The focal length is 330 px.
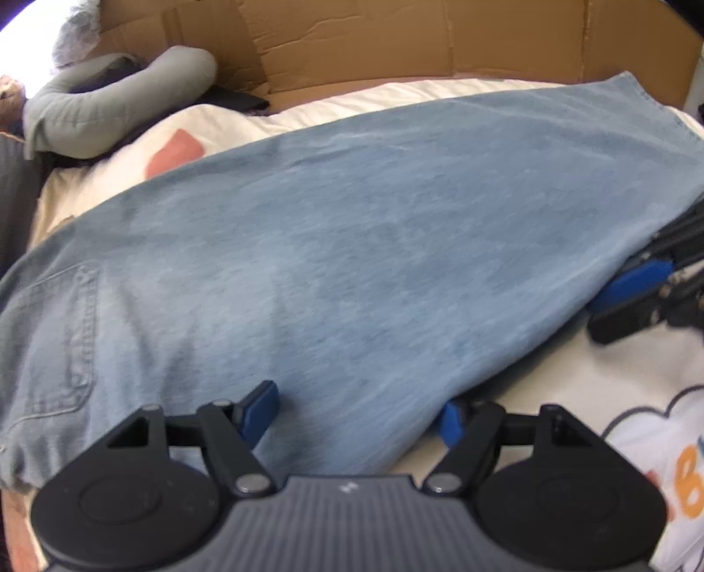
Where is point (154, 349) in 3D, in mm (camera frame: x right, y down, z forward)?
(-108, 25, 157)

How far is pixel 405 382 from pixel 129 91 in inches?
15.87

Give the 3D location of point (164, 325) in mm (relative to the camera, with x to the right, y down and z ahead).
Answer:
(-104, 12, 163)

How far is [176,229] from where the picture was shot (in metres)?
0.19

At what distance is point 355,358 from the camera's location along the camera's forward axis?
0.14m

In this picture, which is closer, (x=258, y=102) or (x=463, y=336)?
(x=463, y=336)

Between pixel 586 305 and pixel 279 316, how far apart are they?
16.0 cm

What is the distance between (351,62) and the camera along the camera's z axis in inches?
12.97

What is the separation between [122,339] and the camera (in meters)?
0.16

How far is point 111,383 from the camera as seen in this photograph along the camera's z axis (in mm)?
147

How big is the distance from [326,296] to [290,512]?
0.12 meters

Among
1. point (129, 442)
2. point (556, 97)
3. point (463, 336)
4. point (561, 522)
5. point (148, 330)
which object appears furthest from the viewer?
point (556, 97)

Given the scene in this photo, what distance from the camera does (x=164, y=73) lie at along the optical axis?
0.27m

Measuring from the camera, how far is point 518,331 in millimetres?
130

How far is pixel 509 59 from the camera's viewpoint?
29.5 centimetres

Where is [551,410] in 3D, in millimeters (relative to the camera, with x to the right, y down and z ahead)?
(64, 33, 84)

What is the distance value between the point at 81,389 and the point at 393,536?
192 millimetres

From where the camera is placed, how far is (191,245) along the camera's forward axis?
187mm

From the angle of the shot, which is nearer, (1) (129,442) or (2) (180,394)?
(1) (129,442)

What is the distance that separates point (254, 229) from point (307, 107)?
200 mm

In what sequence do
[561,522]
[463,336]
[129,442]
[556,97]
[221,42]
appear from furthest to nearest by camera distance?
[221,42] → [556,97] → [463,336] → [129,442] → [561,522]

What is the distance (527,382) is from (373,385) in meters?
0.07
